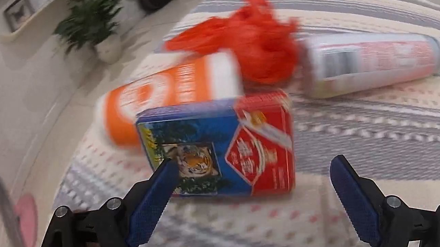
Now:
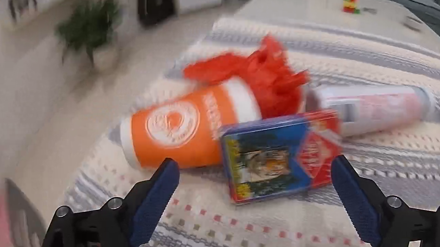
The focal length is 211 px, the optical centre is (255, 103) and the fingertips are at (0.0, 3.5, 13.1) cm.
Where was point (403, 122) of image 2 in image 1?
[415, 77]
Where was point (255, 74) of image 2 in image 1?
[239, 31]
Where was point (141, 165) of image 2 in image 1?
[116, 143]
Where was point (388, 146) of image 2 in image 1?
[399, 103]
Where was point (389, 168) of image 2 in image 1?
[403, 130]
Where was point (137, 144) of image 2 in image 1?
[111, 122]
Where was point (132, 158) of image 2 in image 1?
[106, 135]
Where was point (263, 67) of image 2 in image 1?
[247, 23]
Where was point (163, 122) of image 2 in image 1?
[132, 96]
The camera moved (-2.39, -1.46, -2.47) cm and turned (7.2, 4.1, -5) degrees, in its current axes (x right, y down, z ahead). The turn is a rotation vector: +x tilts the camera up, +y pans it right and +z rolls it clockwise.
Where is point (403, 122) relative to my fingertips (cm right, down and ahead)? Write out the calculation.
Match in image 1: (415, 77)
Lens distortion: too large to triangulate
Estimated depth ≈ 19.9 cm
Right of the camera ≈ 17.0 cm
Down from the camera ≈ 2.2 cm
Offset = (right, down, depth) - fingertips = (17.0, 2.2, 19.9) - (0.0, 3.5, 13.1) = (17.0, -1.3, 6.8) cm
Would the fingertips close on that exact spot? no
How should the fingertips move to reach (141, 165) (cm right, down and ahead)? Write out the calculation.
Match in image 1: (116, 143)
Lens distortion: too large to triangulate
Estimated depth ≈ 16.1 cm
Right of the camera ≈ -10.1 cm
Down from the camera ≈ 5.5 cm
Offset = (right, down, depth) - fingertips = (-10.1, 5.5, 16.1) - (0.0, 3.5, 13.1) = (-10.1, 2.0, 3.0) cm
Would the fingertips close on that exact spot? no
